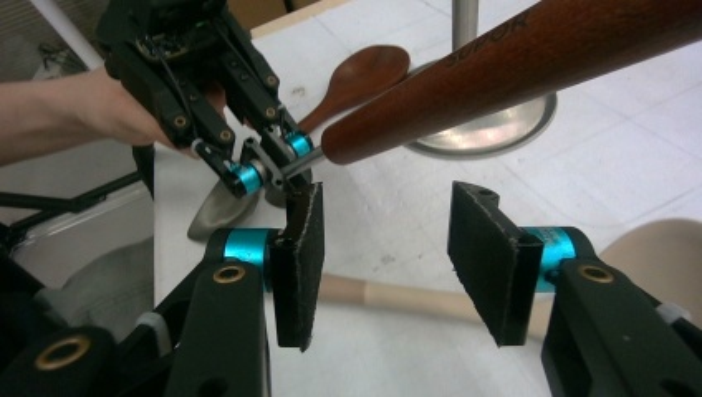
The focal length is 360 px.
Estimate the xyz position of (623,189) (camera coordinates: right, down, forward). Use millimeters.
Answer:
(176, -5, 231)

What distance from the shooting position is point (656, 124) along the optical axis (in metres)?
0.258

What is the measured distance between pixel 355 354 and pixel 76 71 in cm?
248.5

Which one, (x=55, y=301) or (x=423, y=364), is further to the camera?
(x=55, y=301)

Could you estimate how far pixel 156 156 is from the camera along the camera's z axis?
1.244 ft

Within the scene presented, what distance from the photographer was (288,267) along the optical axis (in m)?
0.072

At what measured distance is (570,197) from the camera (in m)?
0.236

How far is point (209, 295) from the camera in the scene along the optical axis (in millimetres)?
62

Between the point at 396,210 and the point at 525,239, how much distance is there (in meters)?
0.190

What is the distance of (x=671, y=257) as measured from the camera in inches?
6.28

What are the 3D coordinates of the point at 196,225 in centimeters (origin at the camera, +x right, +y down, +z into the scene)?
(-12.2, 2.2, 28.3)

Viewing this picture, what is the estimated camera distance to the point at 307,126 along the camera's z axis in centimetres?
33.0

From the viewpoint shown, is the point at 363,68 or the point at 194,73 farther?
the point at 363,68

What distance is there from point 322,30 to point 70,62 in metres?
2.190

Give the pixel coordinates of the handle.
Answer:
(514,57)

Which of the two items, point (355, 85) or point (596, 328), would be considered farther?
point (355, 85)

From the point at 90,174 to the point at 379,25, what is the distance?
1610 millimetres

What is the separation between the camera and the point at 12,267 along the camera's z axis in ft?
1.535
